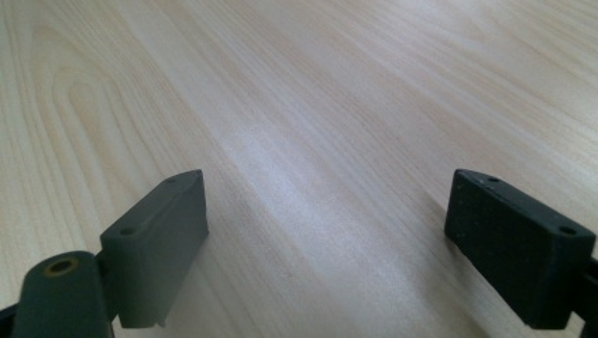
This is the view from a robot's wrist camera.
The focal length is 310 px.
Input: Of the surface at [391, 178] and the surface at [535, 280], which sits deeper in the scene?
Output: surface at [391, 178]
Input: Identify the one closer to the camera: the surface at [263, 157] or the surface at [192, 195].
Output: surface at [192, 195]
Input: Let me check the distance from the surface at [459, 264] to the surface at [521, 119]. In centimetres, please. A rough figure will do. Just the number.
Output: 7
